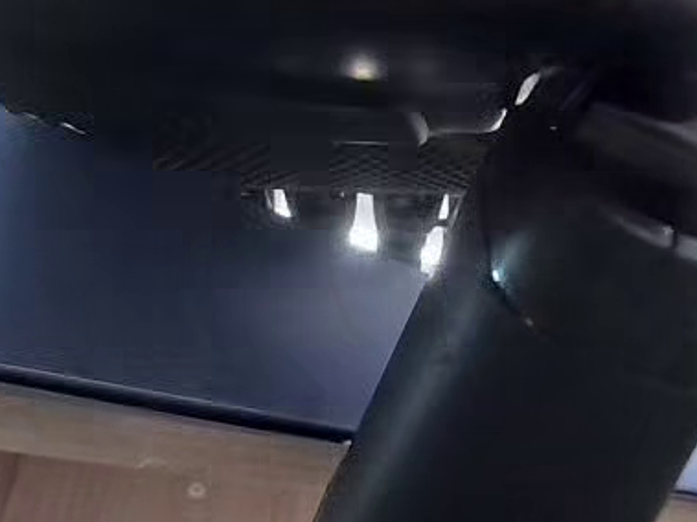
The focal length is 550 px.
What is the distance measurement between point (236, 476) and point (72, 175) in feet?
0.203

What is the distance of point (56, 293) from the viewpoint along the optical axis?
0.098 metres

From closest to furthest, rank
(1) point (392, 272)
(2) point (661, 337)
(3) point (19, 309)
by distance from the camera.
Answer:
(2) point (661, 337) → (3) point (19, 309) → (1) point (392, 272)

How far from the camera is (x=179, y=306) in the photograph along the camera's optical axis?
0.102m

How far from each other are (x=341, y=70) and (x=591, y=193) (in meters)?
0.025

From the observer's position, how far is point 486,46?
49 mm

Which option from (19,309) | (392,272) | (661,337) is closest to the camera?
(661,337)

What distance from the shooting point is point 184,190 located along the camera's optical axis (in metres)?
0.113

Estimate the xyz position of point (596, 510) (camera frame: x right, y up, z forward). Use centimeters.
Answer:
(2.4, -2.4, 4.8)

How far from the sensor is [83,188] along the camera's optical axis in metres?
0.107

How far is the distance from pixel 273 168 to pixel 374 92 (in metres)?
0.023

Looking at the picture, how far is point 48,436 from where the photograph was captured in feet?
0.328

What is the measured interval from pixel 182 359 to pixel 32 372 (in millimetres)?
23

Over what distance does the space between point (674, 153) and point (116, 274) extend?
0.088 metres

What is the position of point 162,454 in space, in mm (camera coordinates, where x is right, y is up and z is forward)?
(-34, -36, 101)

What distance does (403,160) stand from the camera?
0.242 feet

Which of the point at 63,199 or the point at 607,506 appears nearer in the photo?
the point at 607,506

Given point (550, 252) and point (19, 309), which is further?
point (19, 309)

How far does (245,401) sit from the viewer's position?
99 mm

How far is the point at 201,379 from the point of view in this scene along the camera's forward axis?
0.098m

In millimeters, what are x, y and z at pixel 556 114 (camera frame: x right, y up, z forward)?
(18, 13, 50)

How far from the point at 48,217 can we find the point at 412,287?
0.222 ft
